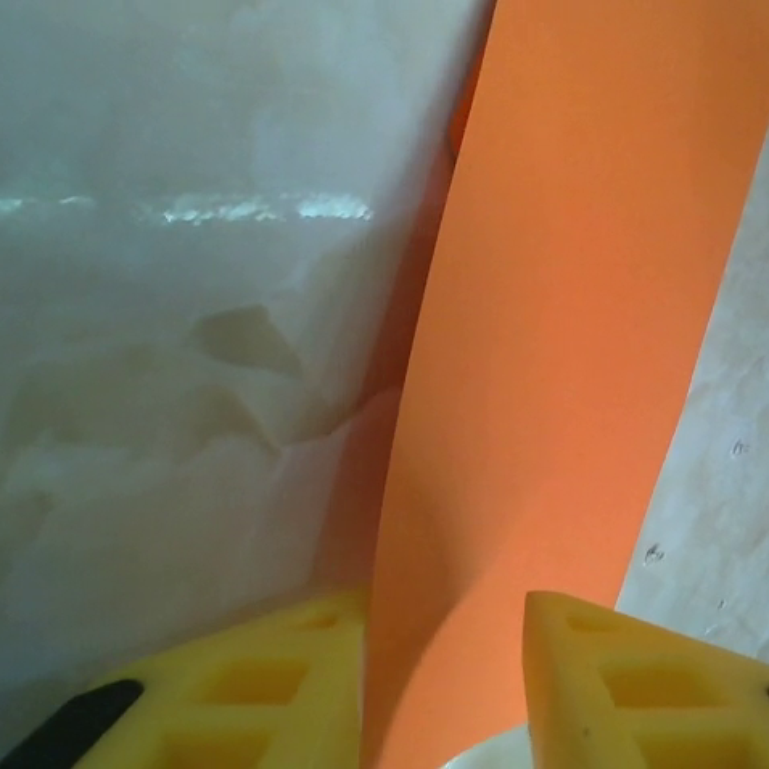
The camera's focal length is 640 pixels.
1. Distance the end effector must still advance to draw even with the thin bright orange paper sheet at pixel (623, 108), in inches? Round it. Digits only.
2
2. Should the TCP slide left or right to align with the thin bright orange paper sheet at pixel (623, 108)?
right
